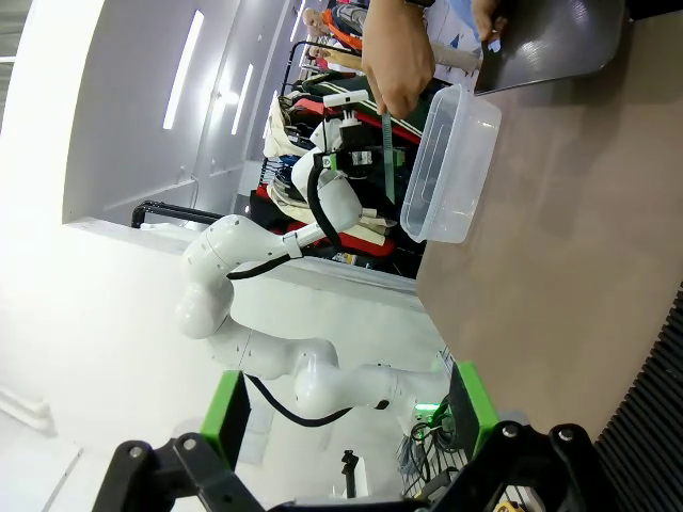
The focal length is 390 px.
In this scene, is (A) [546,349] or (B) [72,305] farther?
(B) [72,305]

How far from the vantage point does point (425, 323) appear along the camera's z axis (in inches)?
79.47

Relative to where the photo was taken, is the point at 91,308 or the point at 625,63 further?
the point at 91,308

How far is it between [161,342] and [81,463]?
1502 millimetres

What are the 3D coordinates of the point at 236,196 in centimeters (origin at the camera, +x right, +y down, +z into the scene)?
(-177.3, -114.4, 625.2)

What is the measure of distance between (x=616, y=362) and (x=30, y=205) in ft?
8.743

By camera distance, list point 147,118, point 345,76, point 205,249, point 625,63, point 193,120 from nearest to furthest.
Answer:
point 625,63 < point 205,249 < point 345,76 < point 147,118 < point 193,120

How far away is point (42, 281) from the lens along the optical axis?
76.19 inches

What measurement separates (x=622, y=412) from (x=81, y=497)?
10.256 feet

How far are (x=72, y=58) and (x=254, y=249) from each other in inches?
74.44

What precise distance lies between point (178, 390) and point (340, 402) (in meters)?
1.669

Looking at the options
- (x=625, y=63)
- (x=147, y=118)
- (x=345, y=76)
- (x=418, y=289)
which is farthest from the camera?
(x=147, y=118)

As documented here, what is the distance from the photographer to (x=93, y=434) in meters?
2.322

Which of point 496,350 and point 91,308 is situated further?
point 91,308

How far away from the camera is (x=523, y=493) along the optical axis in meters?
0.536

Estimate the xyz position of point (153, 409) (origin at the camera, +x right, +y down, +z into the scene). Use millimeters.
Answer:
(-1238, 945, 2203)

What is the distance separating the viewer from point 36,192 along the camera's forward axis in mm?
1763

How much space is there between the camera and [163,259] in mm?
1910

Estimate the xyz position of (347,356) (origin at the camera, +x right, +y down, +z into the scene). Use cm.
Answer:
(2.9, 49.9, 205.8)

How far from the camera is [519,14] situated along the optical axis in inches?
20.72

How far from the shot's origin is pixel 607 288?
34.4 centimetres

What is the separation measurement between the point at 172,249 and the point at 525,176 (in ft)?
6.131

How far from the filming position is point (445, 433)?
32.48 inches
